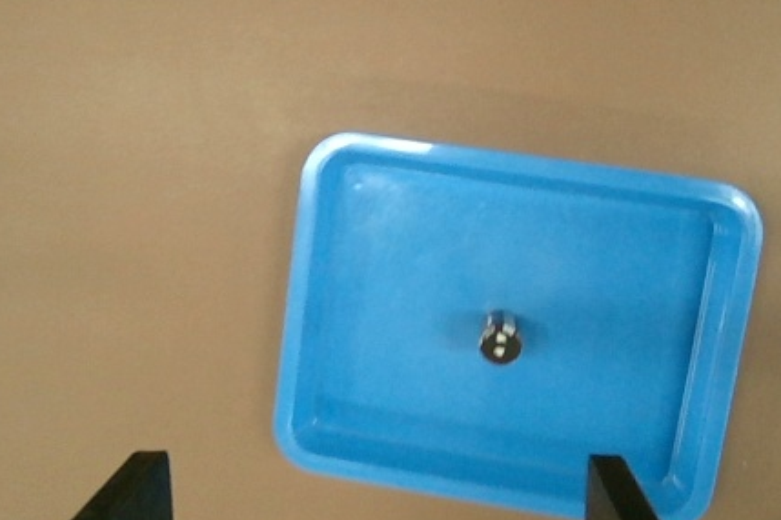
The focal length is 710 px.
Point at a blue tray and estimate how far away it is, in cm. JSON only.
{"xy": [621, 270], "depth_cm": 53.7}
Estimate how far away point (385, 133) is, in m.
0.543
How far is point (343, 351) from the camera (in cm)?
56.3
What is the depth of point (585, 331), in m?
0.544
